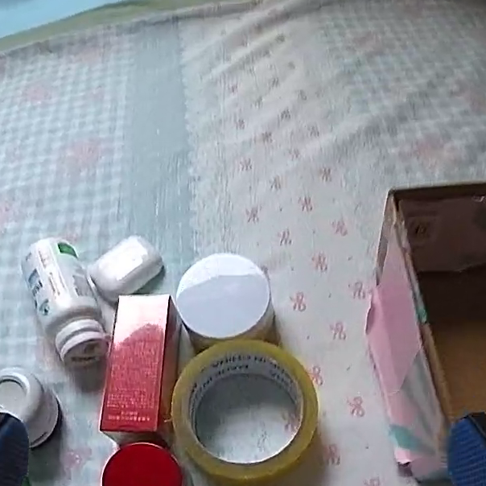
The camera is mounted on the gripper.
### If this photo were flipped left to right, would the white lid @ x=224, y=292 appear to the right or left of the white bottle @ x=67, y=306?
left

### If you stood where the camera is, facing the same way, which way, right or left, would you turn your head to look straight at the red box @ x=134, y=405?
left

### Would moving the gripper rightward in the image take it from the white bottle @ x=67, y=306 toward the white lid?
yes

